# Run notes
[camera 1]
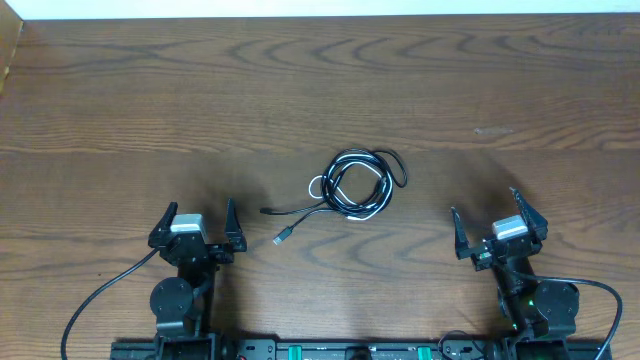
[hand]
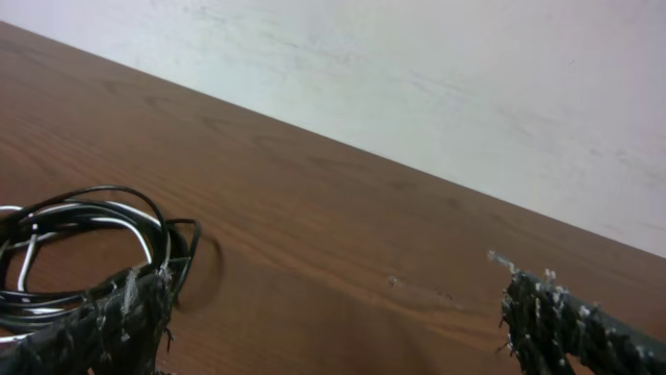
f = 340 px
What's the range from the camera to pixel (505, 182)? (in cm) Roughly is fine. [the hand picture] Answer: 58 centimetres
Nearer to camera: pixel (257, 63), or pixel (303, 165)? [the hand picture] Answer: Pixel (303, 165)
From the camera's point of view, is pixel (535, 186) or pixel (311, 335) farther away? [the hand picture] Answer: Pixel (535, 186)
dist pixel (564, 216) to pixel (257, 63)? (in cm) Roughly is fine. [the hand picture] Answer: 60 centimetres
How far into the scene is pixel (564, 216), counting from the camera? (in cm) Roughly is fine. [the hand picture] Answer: 58 centimetres
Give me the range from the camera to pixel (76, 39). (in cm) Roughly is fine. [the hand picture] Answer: 68 centimetres
